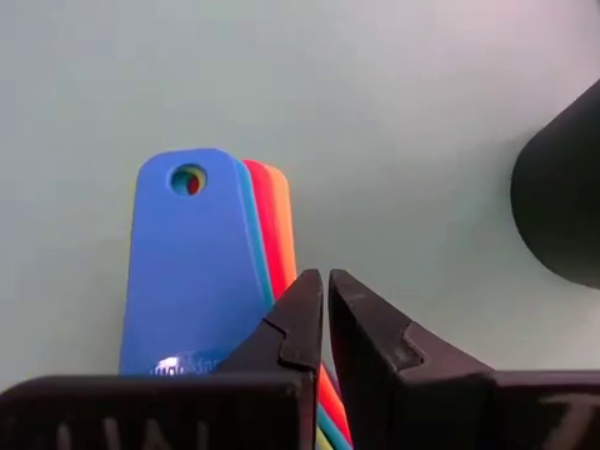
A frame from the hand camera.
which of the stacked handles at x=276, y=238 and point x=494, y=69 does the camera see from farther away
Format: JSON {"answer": "point x=494, y=69"}
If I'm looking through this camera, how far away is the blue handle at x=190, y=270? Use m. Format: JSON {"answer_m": 0.107}
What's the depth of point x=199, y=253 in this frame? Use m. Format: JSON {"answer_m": 0.109}
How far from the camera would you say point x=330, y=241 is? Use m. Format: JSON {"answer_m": 0.178}
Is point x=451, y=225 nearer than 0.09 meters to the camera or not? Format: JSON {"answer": false}
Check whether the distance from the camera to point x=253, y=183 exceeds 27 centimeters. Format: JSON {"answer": false}
